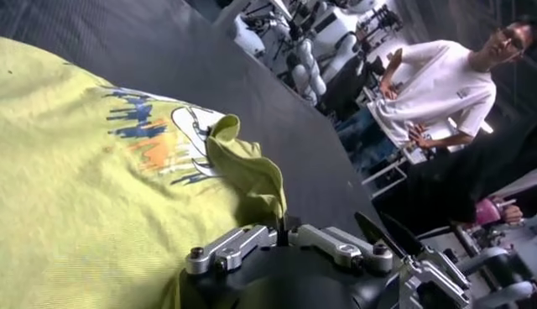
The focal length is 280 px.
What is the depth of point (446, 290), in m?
0.244
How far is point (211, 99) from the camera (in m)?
0.353
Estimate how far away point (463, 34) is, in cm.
678.6
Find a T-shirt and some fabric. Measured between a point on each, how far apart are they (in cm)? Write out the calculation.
T-shirt: pixel (448, 91), depth ≈ 159.5 cm
Fabric: pixel (370, 147), depth ≈ 174.2 cm
Difference in the image plane ≈ 51.6 cm
Depth difference = 174.2 − 159.5 = 14.7 cm
Total distance = √(difference in the image plane² + depth difference²) = √(51.6² + 14.7²) = 53.7 cm
